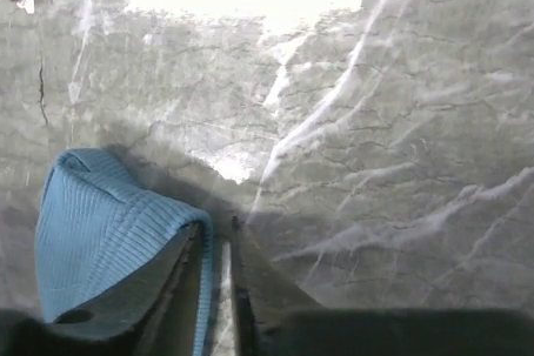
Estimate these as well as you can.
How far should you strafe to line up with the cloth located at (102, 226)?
left: 35 mm
